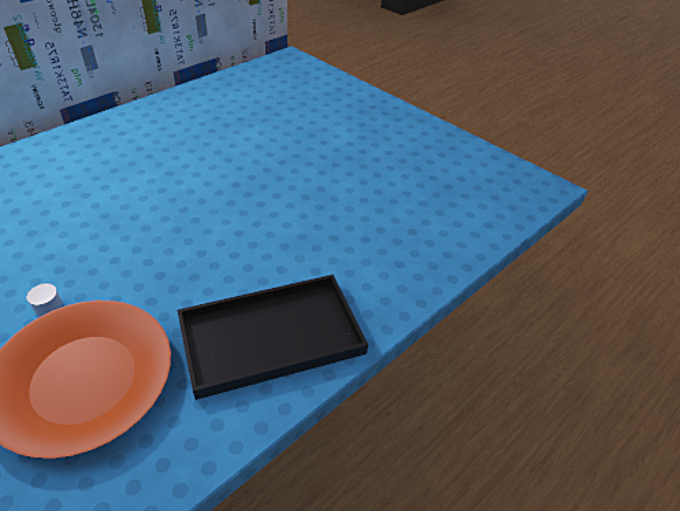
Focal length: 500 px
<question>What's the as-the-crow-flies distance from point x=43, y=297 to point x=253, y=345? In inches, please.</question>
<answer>9 in</answer>
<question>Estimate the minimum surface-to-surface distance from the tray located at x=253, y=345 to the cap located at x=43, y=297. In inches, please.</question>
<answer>5 in</answer>
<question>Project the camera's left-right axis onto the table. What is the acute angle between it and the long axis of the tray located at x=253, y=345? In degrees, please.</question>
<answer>21 degrees</answer>
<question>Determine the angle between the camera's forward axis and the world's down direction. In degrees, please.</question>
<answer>46 degrees</answer>
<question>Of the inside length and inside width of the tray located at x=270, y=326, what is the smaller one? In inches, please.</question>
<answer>4 in</answer>
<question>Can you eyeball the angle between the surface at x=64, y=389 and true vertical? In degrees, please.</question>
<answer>90 degrees</answer>
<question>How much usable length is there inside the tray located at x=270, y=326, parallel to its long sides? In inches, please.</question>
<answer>7 in</answer>
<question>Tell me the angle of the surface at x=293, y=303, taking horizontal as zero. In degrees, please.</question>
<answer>0 degrees</answer>
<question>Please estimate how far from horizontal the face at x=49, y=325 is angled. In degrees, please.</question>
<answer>22 degrees</answer>
